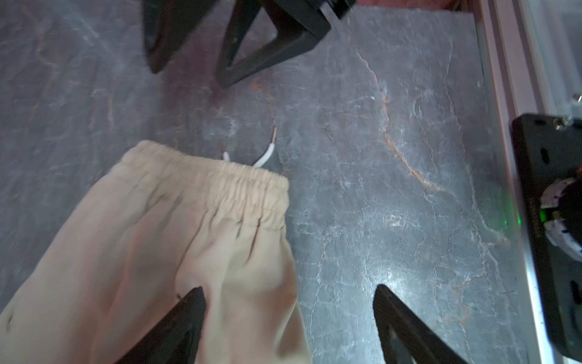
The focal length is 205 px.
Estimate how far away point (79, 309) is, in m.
0.144
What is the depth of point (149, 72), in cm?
25.6
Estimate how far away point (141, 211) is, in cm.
16.5
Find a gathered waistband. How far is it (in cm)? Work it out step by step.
Position in the image: (221, 176)
Opposite edges: (121, 158), (288, 202)
Size in pixels = √((288 - 121)² + (202 - 158)²) = 173 px
True size ≈ 14.4 cm
Depth = focal length · true size / size in pixels = 205 · 14.4 / 173 = 17.1 cm
